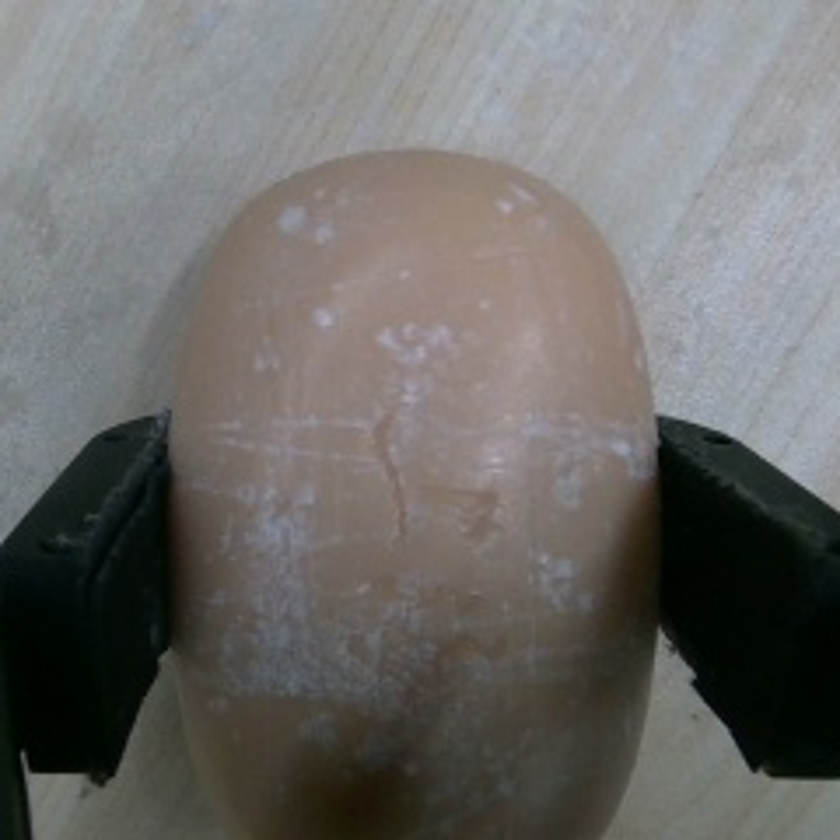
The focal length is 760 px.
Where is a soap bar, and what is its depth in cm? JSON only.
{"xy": [414, 498], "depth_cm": 6.8}
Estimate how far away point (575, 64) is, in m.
0.11
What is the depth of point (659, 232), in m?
0.11
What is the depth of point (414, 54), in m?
0.11
